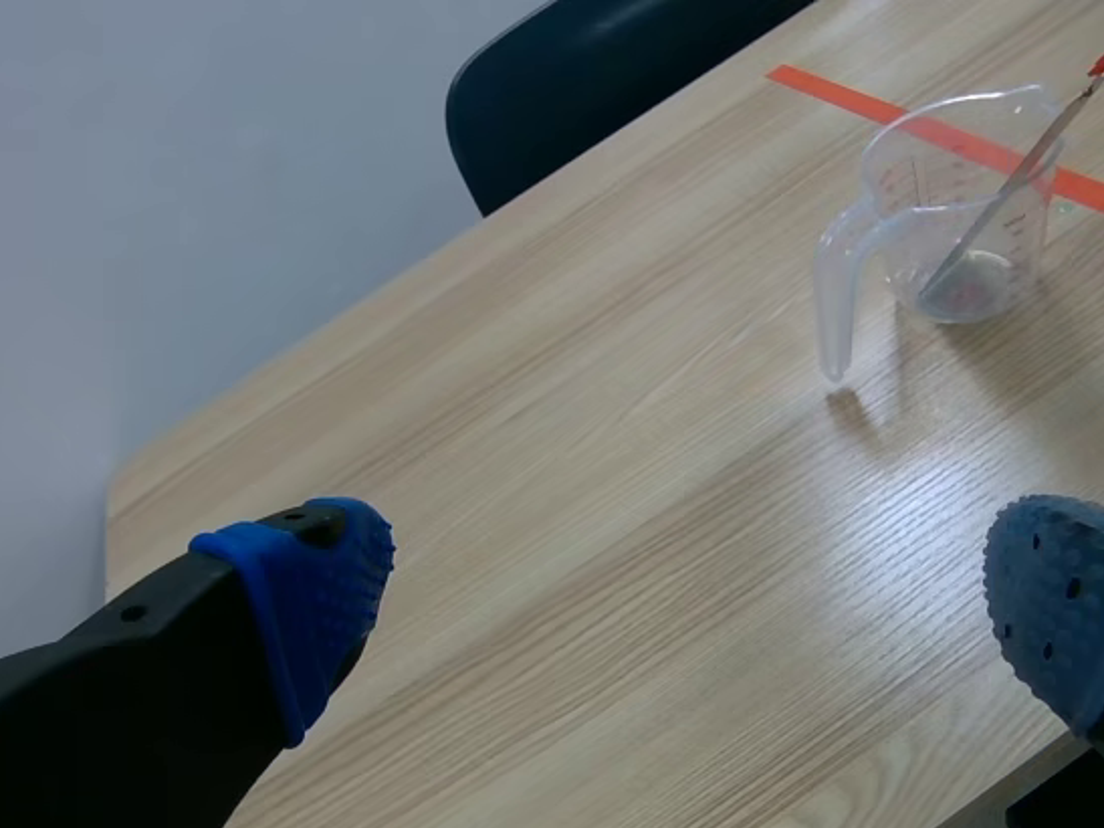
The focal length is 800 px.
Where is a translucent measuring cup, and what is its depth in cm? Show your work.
Pixel: (935, 166)
Edges: (892, 125), (974, 320)
Span in the image = sqrt((974 - 892)**2 + (320 - 125)**2) = 212 px
Physical span ~ 11.0 cm
Distance from the camera = focal length * physical span / span in the image = 800 * 11.0 / 212 = 41.5 cm
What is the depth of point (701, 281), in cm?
52.5
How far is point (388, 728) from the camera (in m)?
0.399
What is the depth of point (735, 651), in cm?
35.5
